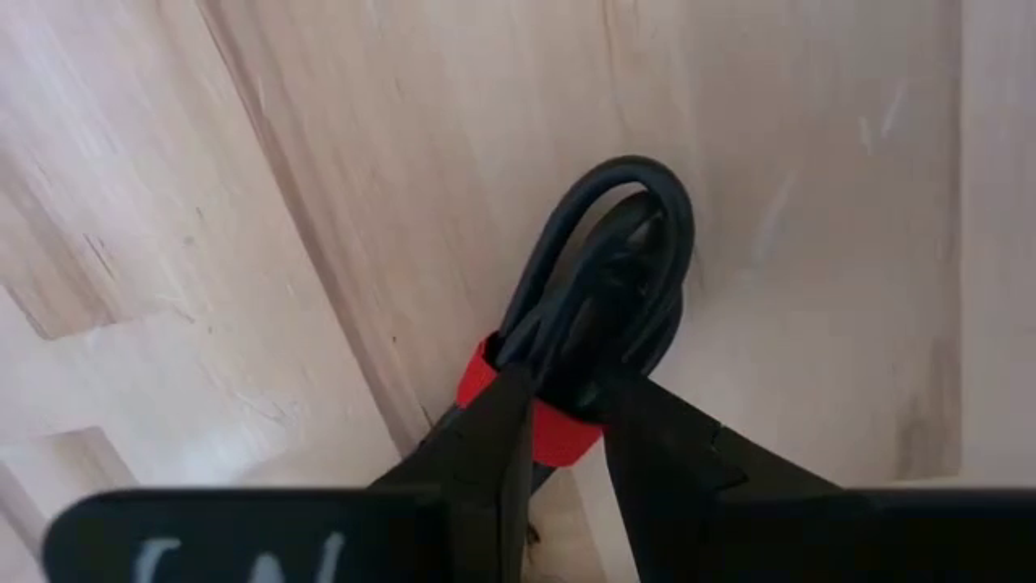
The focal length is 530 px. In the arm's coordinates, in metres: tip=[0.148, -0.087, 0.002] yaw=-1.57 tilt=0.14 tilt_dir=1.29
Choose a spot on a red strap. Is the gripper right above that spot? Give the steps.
Red strap: pixel (567, 436)
Spot straight below the gripper: (573, 368)
Error right in the image ≈ -0.001 m
Error up in the image ≈ -0.015 m
Image right, in the arm's axes = (cos(yaw), sin(yaw)) = (cos(-1.57), sin(-1.57)) = (0.001, -1.000)
Image up, in the arm's axes = (-sin(yaw), cos(yaw)) = (1.000, 0.001)
Move = error right × image right + error up × image up = -0.001 × (0.001, -1.000) + (-0.015) × (1.000, 0.001) = (-0.015, 0.001) m
Target = tip + move = (0.148, -0.087) + (-0.015, 0.001) = (0.133, -0.086) m
Length of the move = √((-0.015)² + 0.001²) = 0.015 m
Lined up (within 0.02 m)? 0.015 < 0.02, so yes
